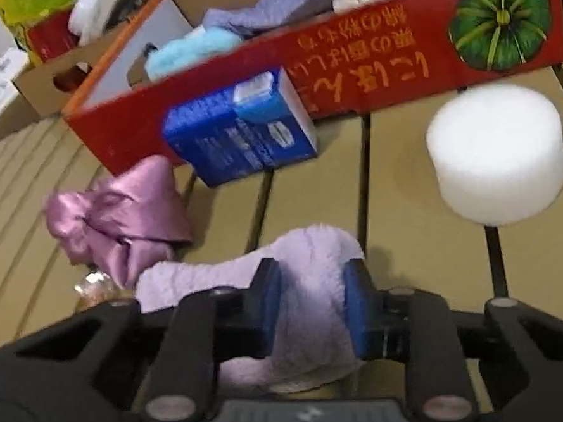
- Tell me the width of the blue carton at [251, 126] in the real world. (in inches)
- 2.1 in
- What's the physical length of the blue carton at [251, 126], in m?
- Best guess, 0.076 m.
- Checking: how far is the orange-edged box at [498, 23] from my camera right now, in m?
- Roughly 0.224 m from the viewpoint.
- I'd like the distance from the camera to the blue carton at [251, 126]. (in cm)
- The blue carton at [251, 126] sits about 24.7 cm away.
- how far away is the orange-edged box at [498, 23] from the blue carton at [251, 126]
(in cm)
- Close to 14.0 cm.
